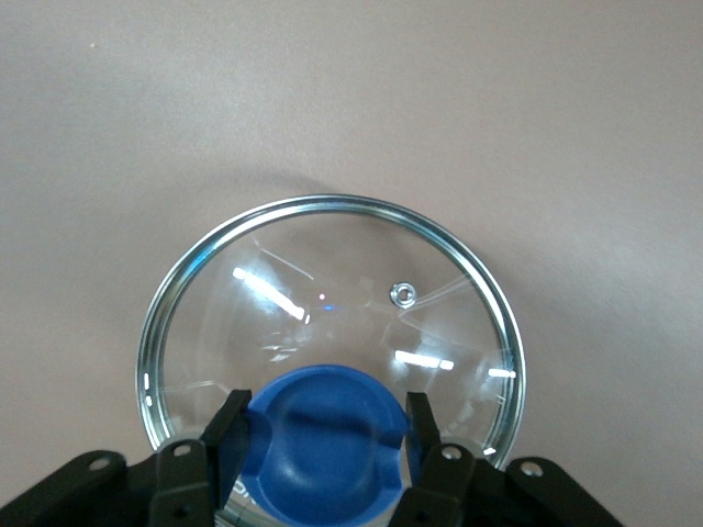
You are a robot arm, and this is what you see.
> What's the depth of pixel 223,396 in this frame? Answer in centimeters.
24.8cm
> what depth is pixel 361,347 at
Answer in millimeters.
250mm
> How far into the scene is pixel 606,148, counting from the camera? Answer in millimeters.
237mm
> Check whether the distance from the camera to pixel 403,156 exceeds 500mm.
No
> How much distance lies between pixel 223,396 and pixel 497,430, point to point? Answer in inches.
6.0in
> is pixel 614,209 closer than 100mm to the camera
No
